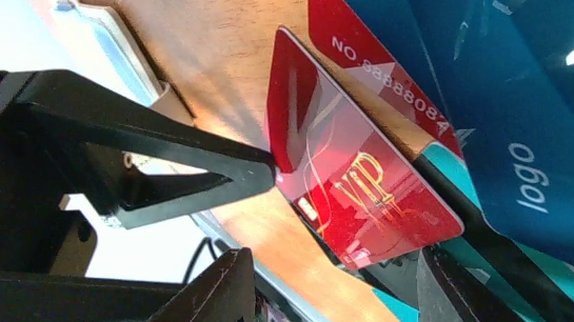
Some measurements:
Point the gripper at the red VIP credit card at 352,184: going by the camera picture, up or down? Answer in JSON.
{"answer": "up"}
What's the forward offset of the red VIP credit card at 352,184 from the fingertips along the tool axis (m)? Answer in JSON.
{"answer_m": 0.016}
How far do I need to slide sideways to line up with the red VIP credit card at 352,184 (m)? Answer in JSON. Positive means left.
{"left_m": -0.004}
